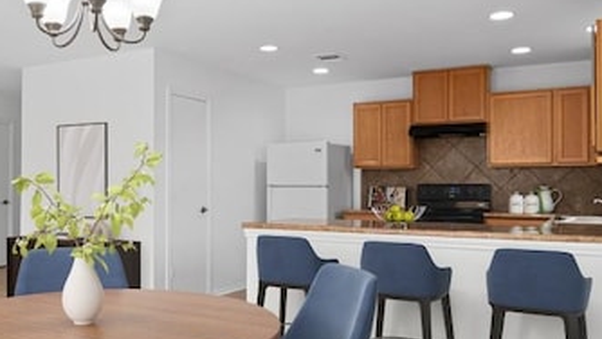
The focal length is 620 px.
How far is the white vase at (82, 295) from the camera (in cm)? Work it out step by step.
Edge pixels: (93, 262), (73, 324)
Physical size ≈ 20.2 cm
Size in pixels = √((93 - 73)² + (324 - 262)²) = 65 px
Depth = focal length × physical size / size in pixels = 620 × 20.2 / 65 = 192.7 cm
